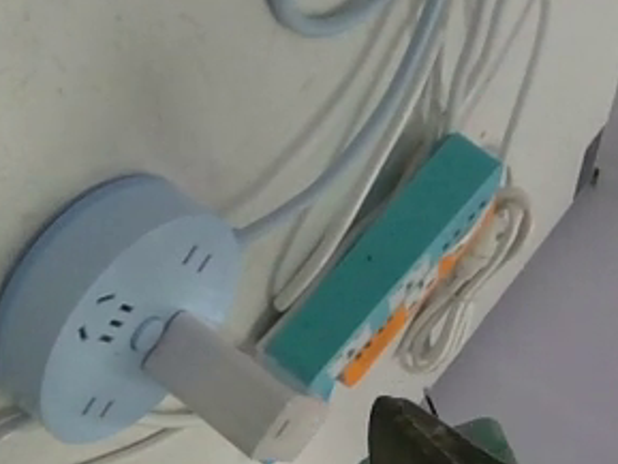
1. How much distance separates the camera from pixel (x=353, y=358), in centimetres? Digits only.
47.7
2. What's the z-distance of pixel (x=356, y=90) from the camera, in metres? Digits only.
0.405
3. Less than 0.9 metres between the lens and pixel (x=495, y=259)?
yep
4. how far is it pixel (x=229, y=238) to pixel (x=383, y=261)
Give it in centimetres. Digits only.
15.3
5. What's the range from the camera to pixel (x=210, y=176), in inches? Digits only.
13.3
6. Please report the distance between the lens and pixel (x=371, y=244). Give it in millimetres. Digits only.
454
